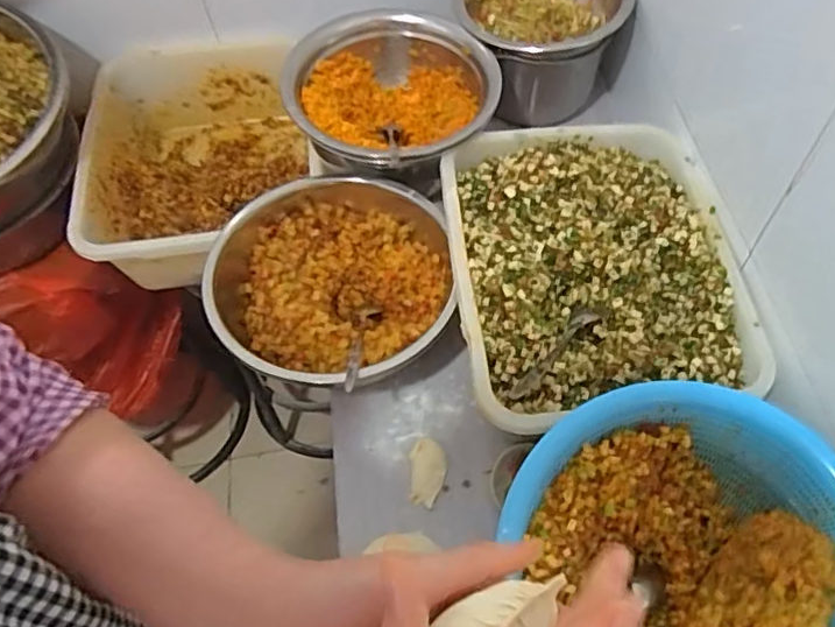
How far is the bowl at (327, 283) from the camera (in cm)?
75.5
